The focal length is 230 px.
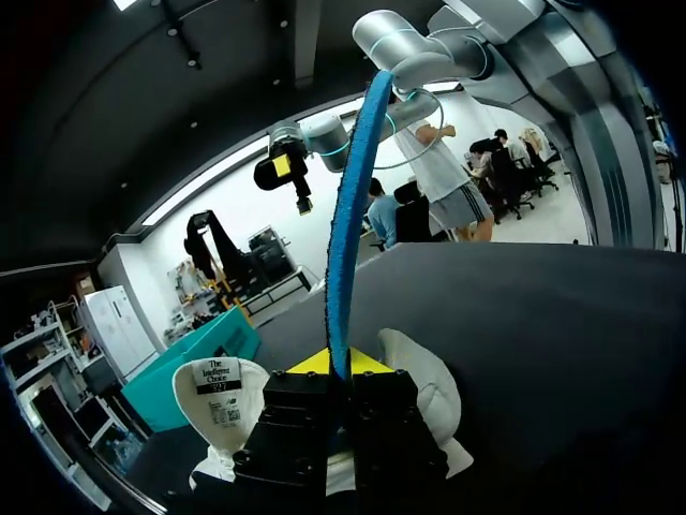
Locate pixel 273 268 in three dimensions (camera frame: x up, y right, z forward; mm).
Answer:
(-70, -824, 2686)

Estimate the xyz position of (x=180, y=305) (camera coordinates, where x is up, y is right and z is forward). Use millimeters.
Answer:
(-664, -2531, 2875)

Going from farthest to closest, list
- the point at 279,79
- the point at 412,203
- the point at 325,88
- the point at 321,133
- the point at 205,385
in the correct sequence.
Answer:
the point at 325,88 > the point at 279,79 > the point at 412,203 > the point at 321,133 > the point at 205,385

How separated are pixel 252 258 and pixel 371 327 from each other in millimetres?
2488

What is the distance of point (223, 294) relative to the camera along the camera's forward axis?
97.80 inches

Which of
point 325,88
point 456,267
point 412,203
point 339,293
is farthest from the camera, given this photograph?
point 325,88

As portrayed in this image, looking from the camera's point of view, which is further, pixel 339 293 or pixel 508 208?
pixel 508 208

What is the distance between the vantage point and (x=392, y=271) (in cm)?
66.6

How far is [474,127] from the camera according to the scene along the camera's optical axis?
11.170ft

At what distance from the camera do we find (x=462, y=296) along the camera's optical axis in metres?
0.333

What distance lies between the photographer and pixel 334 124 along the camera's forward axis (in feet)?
1.674

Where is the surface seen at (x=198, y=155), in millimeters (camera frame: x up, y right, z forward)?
(1545, -2040, 2505)

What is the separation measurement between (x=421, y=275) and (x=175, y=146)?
145.35 inches

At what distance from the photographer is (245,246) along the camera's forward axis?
2974 mm

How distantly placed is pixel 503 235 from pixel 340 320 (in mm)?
2929

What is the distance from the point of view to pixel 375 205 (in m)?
2.225

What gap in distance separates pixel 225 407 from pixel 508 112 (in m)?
5.160

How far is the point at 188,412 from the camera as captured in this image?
9.8cm

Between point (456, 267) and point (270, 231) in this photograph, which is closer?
point (456, 267)

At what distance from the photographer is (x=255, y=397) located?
0.120 m

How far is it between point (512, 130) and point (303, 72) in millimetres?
3905

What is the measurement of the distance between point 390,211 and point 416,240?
1.214ft

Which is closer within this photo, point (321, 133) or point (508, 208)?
point (321, 133)
